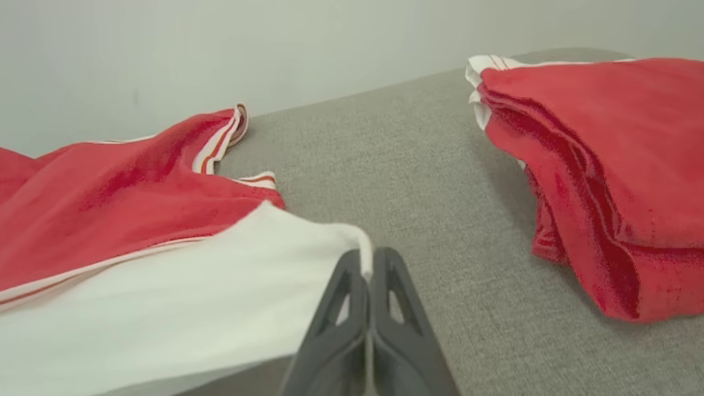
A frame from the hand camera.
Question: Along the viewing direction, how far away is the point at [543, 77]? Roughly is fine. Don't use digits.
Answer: twenty-three centimetres

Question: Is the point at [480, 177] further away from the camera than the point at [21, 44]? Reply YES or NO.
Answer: NO

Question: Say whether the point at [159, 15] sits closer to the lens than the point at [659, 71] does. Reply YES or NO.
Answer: NO

